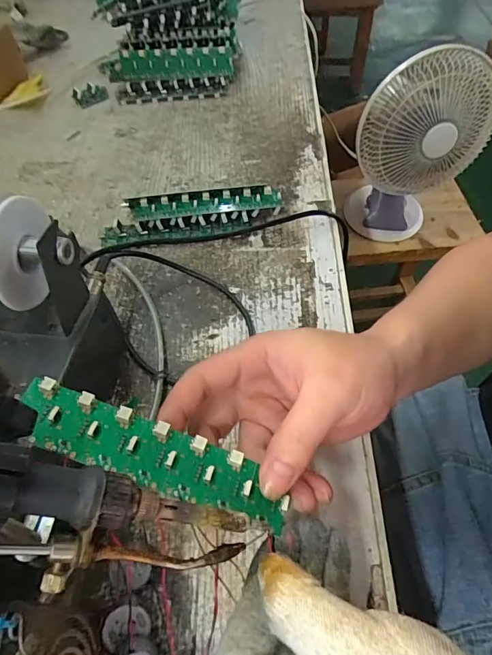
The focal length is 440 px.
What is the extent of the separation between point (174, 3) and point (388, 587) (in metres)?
0.61

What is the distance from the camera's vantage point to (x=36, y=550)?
15.6 cm

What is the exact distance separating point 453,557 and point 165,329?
29.0 cm

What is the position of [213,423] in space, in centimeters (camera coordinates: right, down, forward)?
(-1.8, 5.5, 25.0)

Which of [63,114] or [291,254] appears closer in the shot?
[291,254]

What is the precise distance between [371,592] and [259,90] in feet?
1.78

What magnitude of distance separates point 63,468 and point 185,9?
0.56 meters

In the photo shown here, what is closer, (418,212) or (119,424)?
(119,424)

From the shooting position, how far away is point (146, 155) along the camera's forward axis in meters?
0.49

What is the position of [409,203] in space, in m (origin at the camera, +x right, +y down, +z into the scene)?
(0.323, -0.245, 0.870)

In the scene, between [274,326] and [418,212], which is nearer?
[274,326]

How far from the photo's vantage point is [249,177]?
457 millimetres

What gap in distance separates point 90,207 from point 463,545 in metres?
0.45

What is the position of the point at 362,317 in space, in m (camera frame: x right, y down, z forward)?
(0.287, -0.024, 1.084)

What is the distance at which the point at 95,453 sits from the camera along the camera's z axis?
0.679ft

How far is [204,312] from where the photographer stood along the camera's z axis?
36.6 centimetres

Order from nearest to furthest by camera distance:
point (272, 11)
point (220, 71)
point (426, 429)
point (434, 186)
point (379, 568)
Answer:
point (379, 568)
point (426, 429)
point (220, 71)
point (272, 11)
point (434, 186)

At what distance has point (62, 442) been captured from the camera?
20.6cm

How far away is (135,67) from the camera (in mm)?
533

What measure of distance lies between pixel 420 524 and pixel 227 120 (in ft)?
1.53

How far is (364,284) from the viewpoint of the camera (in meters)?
1.15

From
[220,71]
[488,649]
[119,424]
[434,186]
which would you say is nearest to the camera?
[119,424]

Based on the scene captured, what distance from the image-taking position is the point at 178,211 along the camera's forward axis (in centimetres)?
40.5
